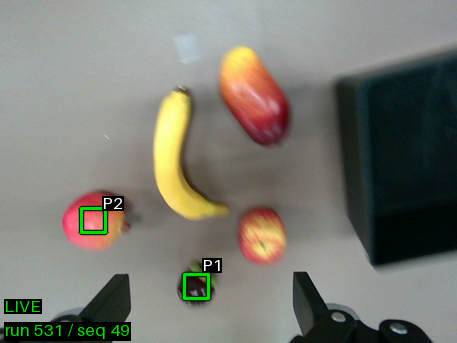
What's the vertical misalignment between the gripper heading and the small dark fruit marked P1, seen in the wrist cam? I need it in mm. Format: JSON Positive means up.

{"up_mm": -135}

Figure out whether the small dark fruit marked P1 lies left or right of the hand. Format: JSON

{"value": "left"}

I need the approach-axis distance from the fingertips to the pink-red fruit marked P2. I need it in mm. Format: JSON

{"value_mm": 196}

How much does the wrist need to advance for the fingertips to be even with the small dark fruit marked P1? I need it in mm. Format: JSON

{"value_mm": 254}

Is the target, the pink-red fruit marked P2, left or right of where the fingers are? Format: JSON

{"value": "left"}

